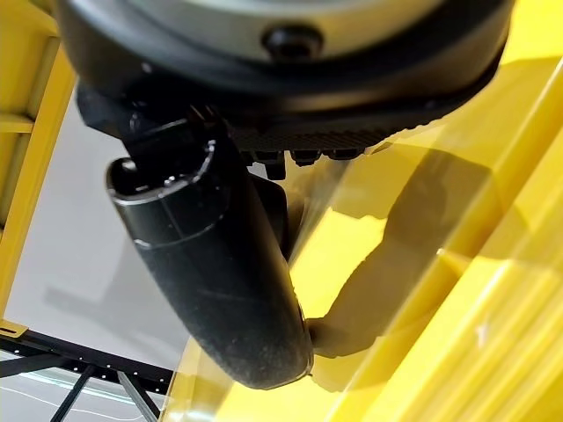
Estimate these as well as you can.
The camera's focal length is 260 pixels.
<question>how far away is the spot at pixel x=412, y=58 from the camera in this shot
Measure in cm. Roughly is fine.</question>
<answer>~4 cm.</answer>
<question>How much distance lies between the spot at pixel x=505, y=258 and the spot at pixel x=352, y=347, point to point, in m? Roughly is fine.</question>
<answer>~0.06 m.</answer>
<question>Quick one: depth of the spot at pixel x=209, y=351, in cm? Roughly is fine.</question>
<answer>~7 cm.</answer>
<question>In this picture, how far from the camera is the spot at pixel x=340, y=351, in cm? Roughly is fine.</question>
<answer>~10 cm.</answer>
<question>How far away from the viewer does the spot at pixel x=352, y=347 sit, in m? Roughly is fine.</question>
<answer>~0.10 m.</answer>
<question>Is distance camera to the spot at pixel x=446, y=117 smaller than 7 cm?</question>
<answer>No.</answer>
